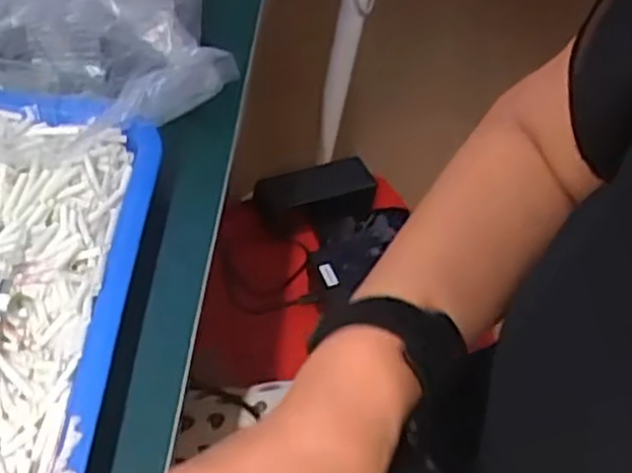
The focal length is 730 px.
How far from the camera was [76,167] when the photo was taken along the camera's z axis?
1.432 feet

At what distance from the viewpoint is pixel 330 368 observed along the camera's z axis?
30.9 cm

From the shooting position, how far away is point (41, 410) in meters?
0.348

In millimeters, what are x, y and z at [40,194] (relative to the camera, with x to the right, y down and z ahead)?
(-164, -25, 421)

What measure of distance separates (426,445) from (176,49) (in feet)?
0.948

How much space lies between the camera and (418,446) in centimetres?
33.2

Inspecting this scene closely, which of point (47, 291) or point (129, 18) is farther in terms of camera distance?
point (129, 18)

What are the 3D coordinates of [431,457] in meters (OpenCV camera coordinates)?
(0.051, 0.100, 0.332)

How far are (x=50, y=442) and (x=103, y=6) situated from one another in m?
0.275

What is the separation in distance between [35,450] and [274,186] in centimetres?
47.9

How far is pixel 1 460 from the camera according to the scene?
1.092ft

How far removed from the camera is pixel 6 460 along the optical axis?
335mm

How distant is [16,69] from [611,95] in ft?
1.155

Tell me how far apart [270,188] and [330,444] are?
0.527m

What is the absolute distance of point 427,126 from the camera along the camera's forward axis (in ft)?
6.947

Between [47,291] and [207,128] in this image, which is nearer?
[47,291]

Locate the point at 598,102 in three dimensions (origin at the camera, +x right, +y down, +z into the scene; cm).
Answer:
(11.8, -5.6, 33.7)

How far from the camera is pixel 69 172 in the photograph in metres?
0.433

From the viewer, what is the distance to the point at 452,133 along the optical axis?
2.171 m

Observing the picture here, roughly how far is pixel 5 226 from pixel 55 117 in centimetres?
9.6
